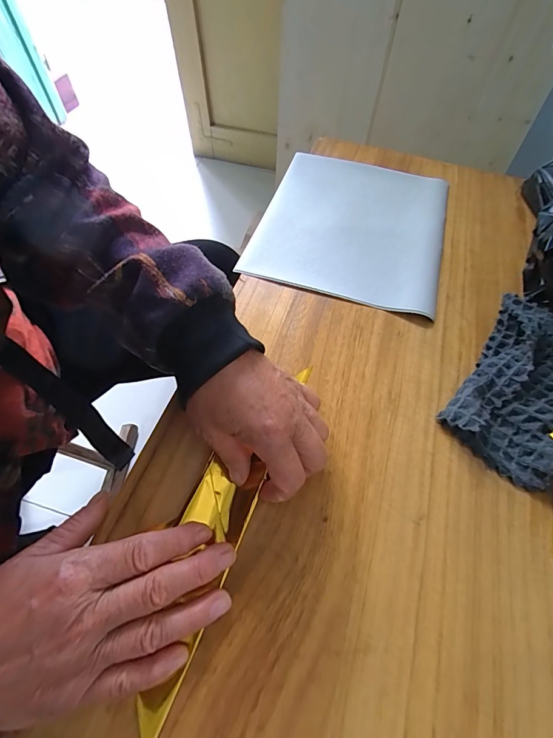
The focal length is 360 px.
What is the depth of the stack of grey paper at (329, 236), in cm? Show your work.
Edges: (239, 258), (437, 303)
True span ≈ 25.0 cm
Span in pixels = √((437 - 239)² + (303 - 258)²) = 203 px
Depth = focal length · true span / span in pixels = 360 · 25.0 / 203 = 44.3 cm
